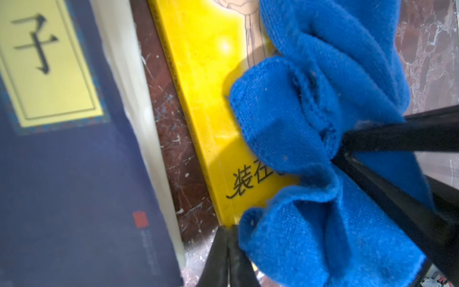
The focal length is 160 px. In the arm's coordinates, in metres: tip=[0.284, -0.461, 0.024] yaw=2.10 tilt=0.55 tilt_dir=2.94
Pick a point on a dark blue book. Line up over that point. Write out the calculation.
Dark blue book: pixel (74, 179)
Going straight down, the gripper lands at: (228, 233)
Error right in the picture ~ -0.068 m
Error up in the picture ~ 0.039 m
Picture right, in the arm's axes = (cos(yaw), sin(yaw)) = (cos(2.10), sin(2.10)) = (-0.505, 0.863)
Picture up, in the arm's axes = (-sin(yaw), cos(yaw)) = (-0.863, -0.505)
Move = error right * picture right + error up * picture up = -0.068 * (-0.505, 0.863) + 0.039 * (-0.863, -0.505) = (0.001, -0.078) m
Goal = tip + move = (0.284, -0.461) + (0.001, -0.078) = (0.285, -0.539) m
Length of the move = sqrt(0.001**2 + (-0.078)**2) = 0.078 m
Lined up before moving (within 0.02 m)? 0.078 >= 0.02, so no
